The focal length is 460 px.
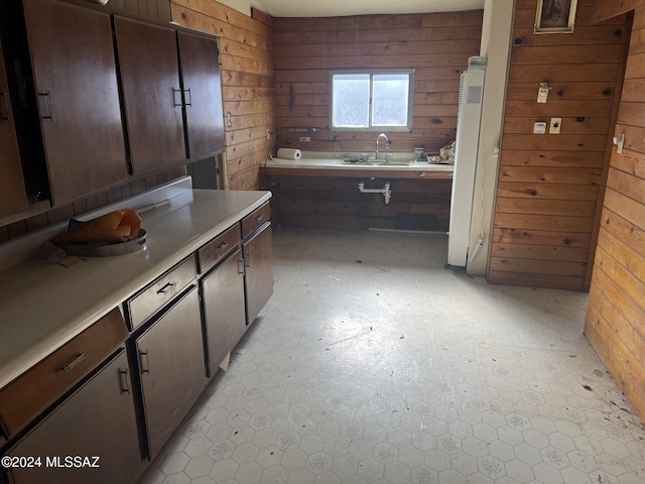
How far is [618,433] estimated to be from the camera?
205 cm

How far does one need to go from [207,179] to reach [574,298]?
296 centimetres

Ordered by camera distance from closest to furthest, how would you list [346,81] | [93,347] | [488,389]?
[93,347] → [488,389] → [346,81]

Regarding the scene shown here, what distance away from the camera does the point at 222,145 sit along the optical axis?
305 cm

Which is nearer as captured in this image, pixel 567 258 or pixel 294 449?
pixel 294 449

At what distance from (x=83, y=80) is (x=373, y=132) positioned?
3646 mm

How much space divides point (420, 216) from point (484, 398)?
117 inches

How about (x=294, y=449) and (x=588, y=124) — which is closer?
(x=294, y=449)

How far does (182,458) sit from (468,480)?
45.5 inches

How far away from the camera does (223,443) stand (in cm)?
201

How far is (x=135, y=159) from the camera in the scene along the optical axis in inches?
83.7

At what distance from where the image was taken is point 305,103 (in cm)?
509

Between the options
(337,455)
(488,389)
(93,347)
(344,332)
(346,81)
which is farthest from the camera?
(346,81)

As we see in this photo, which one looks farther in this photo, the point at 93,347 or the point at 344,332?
the point at 344,332

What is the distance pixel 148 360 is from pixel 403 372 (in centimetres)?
139

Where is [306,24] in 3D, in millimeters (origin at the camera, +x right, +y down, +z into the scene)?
(-164, -2275, 4844)

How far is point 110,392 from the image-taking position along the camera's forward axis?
57.6 inches

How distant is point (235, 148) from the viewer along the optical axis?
396 cm

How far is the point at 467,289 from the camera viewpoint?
358 cm

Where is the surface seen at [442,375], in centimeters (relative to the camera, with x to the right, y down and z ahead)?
(65, 72, 248)

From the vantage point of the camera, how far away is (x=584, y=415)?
7.08 feet

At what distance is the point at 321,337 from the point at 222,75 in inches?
84.5

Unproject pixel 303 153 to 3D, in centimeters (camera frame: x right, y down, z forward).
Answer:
(-21, -100, 522)
